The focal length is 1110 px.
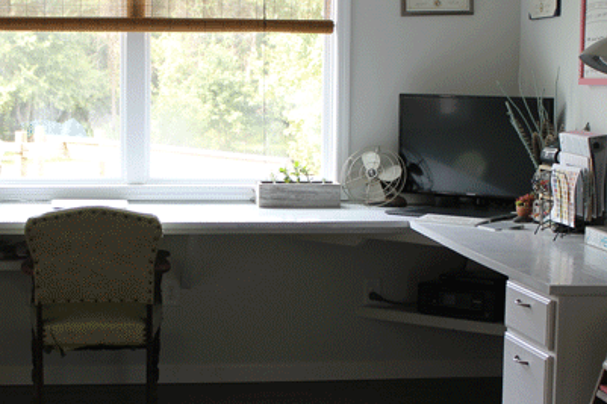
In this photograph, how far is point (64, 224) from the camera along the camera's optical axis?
154 inches

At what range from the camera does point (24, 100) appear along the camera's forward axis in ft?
15.3

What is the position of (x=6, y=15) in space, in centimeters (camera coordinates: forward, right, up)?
(455, -123, 78)

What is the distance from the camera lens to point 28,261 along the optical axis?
4272 mm

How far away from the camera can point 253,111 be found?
482 centimetres

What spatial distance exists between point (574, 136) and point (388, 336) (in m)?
1.52

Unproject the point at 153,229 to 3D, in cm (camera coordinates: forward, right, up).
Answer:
(397, -54, -10)

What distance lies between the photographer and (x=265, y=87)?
4815 millimetres

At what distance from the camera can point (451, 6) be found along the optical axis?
4860mm

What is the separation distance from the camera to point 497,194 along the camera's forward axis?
4464 millimetres

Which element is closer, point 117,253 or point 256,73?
point 117,253

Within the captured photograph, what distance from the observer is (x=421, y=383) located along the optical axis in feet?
16.0

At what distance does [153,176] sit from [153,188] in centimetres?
8

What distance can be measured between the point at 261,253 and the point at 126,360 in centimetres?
75

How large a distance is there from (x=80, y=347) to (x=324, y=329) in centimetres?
124

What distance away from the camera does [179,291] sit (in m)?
4.72

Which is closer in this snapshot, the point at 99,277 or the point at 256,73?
the point at 99,277

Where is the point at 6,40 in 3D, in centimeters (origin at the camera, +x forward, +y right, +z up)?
(462, -125, 68)

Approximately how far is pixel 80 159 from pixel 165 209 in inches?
19.8

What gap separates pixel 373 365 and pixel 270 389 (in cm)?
50
